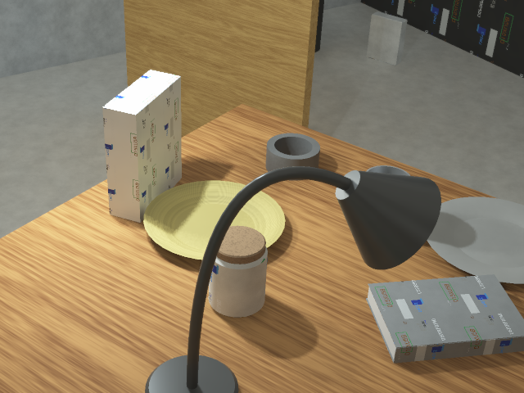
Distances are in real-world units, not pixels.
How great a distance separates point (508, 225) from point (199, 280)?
2.360 ft

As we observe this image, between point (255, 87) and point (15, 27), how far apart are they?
4.384 ft

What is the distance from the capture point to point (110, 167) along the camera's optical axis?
4.594 feet

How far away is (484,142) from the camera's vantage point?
11.264 ft

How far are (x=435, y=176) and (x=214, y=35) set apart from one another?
1577 millimetres

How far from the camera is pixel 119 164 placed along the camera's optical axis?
1391mm

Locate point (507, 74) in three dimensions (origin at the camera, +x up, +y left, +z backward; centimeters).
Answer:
(60.6, -122.1, -404.6)

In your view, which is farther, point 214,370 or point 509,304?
point 509,304

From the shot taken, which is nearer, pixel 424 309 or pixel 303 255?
pixel 424 309

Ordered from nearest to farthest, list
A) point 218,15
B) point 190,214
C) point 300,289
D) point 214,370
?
point 214,370, point 300,289, point 190,214, point 218,15

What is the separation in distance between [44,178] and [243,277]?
2014 millimetres

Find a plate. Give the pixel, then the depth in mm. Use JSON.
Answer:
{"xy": [199, 212], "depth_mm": 1470}

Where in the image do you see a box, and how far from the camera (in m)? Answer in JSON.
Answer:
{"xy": [142, 143], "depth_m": 1.374}

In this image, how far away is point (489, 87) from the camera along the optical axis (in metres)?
3.912

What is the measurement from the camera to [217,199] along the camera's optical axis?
1503 mm

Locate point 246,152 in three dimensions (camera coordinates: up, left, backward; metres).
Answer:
(0.090, 0.033, -1.669)

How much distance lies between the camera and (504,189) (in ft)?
10.244

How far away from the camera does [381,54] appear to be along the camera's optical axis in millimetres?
4093

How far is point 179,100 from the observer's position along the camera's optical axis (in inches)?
58.15
